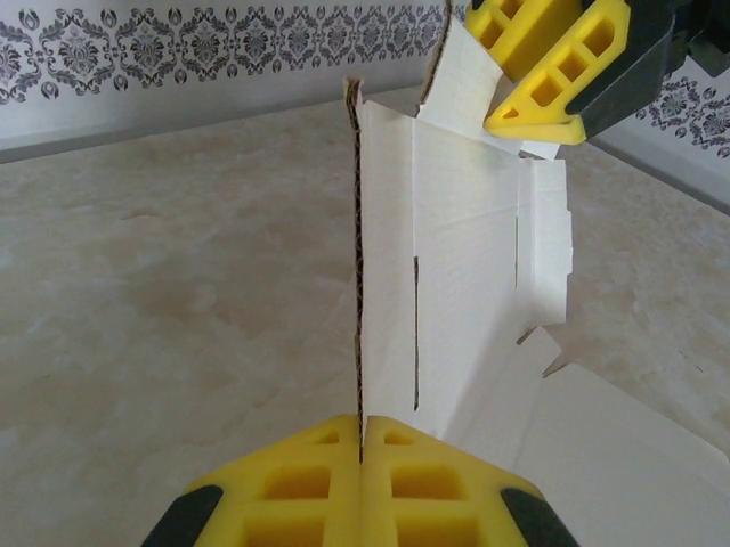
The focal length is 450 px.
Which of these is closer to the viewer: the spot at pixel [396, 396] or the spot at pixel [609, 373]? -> spot at pixel [396, 396]
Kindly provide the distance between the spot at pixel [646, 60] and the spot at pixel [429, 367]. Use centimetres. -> 12.5
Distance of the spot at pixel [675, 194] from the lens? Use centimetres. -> 57.8
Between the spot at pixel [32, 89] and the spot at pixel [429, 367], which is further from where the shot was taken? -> spot at pixel [32, 89]
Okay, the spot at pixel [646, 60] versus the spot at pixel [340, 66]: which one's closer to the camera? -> spot at pixel [646, 60]
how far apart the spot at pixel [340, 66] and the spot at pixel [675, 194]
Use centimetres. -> 46.9
